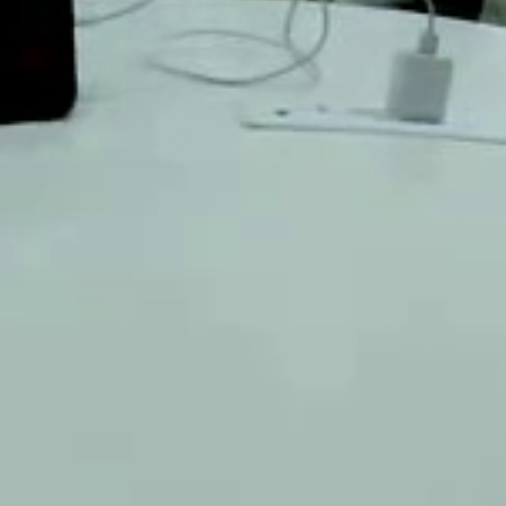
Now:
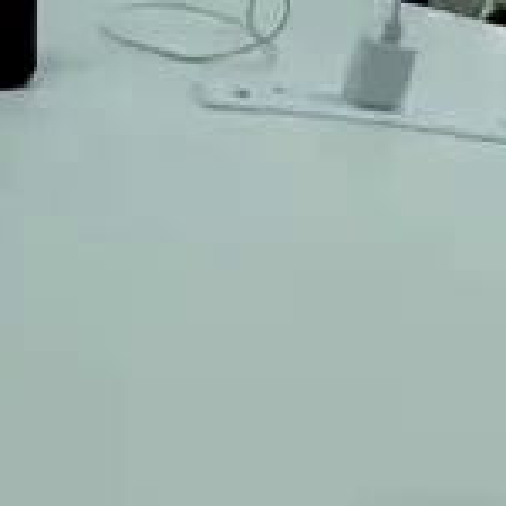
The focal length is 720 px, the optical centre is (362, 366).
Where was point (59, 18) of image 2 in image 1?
[97, 48]
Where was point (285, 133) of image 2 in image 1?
[328, 149]
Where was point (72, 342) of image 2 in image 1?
[104, 358]
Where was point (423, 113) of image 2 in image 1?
[466, 123]
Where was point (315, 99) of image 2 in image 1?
[357, 115]
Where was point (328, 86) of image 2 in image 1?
[370, 101]
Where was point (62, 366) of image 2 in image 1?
[93, 381]
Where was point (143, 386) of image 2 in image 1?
[173, 399]
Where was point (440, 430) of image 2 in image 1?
[478, 436]
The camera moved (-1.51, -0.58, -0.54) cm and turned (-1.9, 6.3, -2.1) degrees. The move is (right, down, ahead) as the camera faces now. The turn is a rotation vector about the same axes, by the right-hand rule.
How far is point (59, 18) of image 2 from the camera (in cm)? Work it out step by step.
In image 1: (97, 48)
Lens distortion: too large to triangulate
Estimated depth ≈ 54.2 cm
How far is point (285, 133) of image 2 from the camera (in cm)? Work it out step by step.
In image 1: (328, 149)
Lens distortion: too large to triangulate
Estimated depth ≈ 43.1 cm
